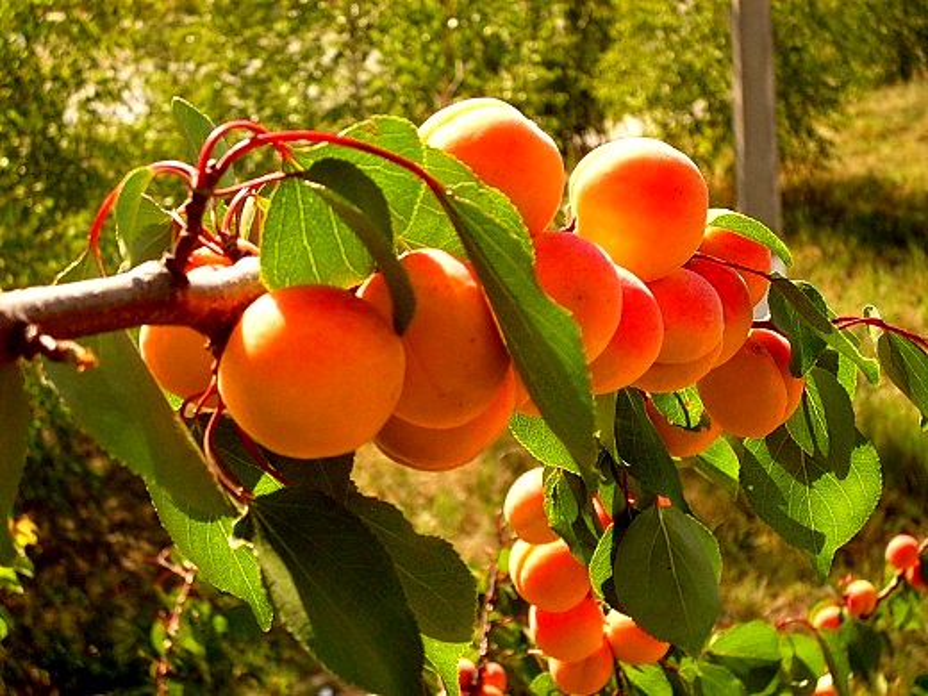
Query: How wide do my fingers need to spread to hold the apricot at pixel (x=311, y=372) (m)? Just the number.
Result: 0.042
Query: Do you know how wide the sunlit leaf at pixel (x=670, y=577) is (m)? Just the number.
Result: 0.036
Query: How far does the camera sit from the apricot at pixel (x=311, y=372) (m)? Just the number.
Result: 0.434
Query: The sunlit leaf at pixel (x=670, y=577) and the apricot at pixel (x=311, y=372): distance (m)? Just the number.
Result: 0.238
